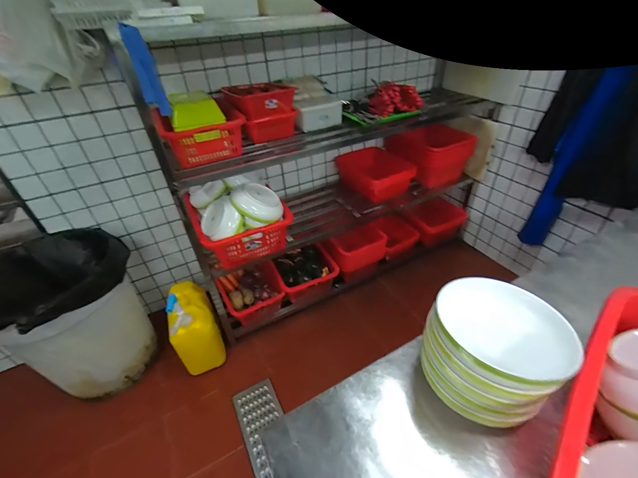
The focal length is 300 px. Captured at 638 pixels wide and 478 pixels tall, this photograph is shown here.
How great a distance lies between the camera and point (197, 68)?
54.22 inches

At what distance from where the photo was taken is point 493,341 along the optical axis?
1.962 feet

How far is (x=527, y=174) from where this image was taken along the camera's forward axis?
1780 mm

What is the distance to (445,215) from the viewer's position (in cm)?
212.6

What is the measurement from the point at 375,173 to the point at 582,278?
1.297 m

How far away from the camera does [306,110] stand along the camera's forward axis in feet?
4.519

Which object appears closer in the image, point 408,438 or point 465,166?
point 408,438

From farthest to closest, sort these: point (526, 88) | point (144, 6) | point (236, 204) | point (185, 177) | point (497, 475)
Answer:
point (526, 88) → point (236, 204) → point (185, 177) → point (144, 6) → point (497, 475)

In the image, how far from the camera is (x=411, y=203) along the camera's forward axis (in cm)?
184.0

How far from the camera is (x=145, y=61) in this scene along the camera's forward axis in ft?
2.844

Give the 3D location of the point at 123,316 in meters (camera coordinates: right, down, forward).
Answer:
(-0.855, 0.339, 1.317)

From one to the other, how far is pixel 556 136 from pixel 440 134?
59.1 centimetres

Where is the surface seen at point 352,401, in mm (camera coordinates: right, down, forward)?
(76, 365, 675)

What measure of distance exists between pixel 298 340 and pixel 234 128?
121.1 centimetres

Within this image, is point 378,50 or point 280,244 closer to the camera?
point 280,244

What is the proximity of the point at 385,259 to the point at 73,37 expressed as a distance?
1.873 meters

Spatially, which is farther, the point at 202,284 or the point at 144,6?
the point at 202,284

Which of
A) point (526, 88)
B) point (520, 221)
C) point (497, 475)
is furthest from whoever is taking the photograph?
point (520, 221)

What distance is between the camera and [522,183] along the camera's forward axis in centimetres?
181.3

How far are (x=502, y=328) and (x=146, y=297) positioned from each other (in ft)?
5.832

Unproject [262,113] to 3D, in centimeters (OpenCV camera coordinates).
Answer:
(-23.6, -53.1, 127.0)

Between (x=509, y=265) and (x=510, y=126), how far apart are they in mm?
930

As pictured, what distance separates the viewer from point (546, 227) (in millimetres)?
1739
